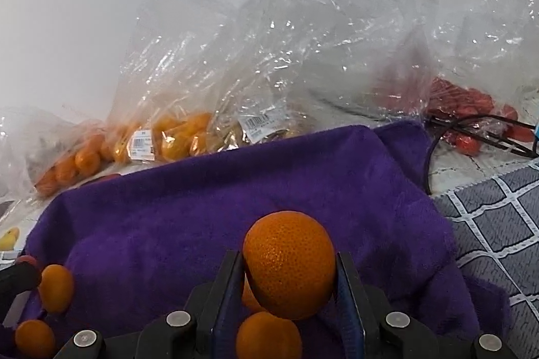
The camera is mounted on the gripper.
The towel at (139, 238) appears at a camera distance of twenty-four centimetres.
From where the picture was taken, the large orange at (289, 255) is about ten centimetres away.
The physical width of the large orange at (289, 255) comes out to three centimetres.
